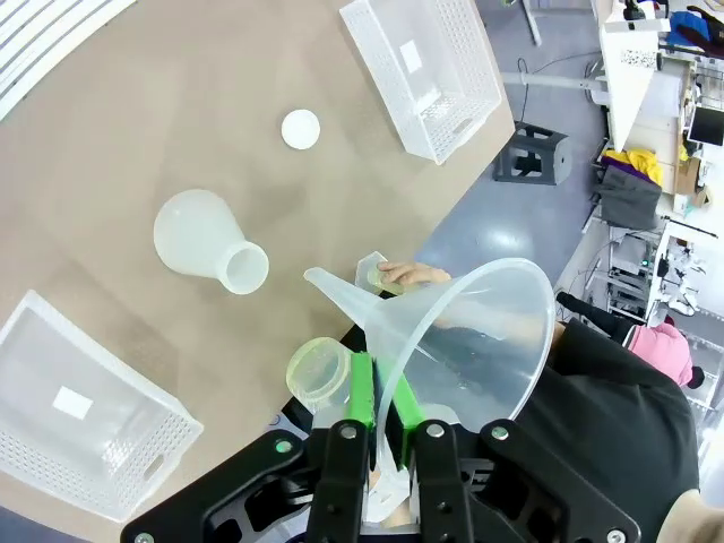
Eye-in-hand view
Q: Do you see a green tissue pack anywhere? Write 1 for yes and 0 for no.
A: 0
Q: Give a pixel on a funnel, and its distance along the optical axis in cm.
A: (471, 339), 19.1 cm
